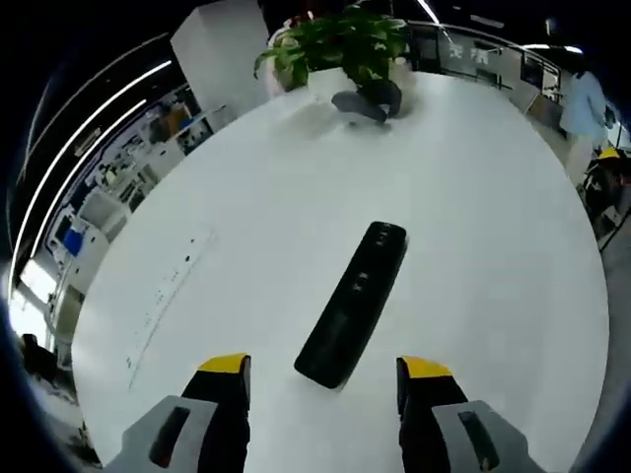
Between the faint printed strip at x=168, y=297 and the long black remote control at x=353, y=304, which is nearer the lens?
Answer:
Going with the long black remote control.
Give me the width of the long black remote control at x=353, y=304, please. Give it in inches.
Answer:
Probably around 1.7 inches.
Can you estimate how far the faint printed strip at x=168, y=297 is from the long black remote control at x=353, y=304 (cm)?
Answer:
Around 25.7 centimetres, point to point.
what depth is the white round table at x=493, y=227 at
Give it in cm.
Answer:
17.7 centimetres from the camera.
